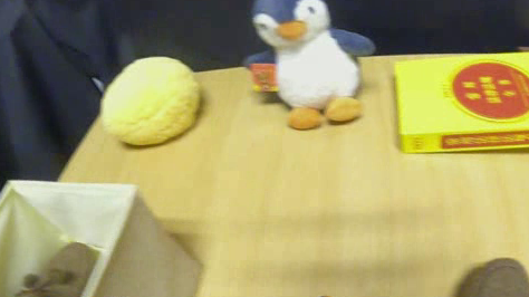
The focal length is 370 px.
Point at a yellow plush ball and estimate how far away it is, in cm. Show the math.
Location: (151, 99)
Edge pixels: (102, 102), (200, 102)
Span in the image = 200 - 102 = 98 px
Real span: about 15.4 cm
Distance = focal length * real span / span in the image = 370 * 15.4 / 98 = 58.1 cm
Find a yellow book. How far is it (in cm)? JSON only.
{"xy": [488, 102], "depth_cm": 38.2}
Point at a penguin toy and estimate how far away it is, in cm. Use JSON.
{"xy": [309, 55], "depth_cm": 46.9}
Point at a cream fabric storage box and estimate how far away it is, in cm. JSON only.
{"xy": [155, 278], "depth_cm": 31.6}
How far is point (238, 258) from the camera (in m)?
0.41
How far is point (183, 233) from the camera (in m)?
0.46
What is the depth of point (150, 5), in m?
0.77
